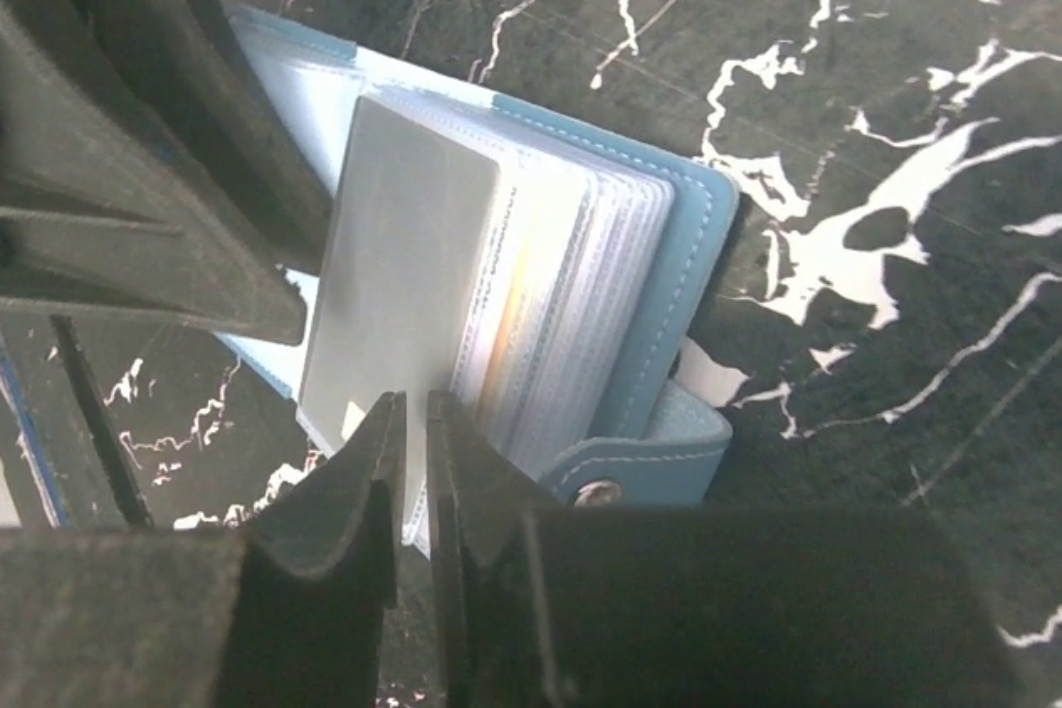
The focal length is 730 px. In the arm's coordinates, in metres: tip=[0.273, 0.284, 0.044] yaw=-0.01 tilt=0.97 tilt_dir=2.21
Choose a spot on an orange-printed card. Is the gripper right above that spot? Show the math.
Orange-printed card: pixel (504, 311)
Spot straight below the gripper: (503, 376)
Gap right in the picture ≈ 0.019 m
Gap up in the picture ≈ 0.020 m
Picture right, in the arm's axes = (cos(yaw), sin(yaw)) = (cos(-0.01), sin(-0.01)) = (1.000, -0.010)
Picture up, in the arm's axes = (-sin(yaw), cos(yaw)) = (0.010, 1.000)
Move = gap right * picture right + gap up * picture up = 0.019 * (1.000, -0.010) + 0.020 * (0.010, 1.000) = (0.019, 0.020) m
New position = tip + move = (0.273, 0.284) + (0.019, 0.020) = (0.292, 0.304) m
Distance to move = sqrt(0.019^2 + 0.020^2) = 0.028 m
Lined up (within 0.02 m)? 0.028 >= 0.02, so no
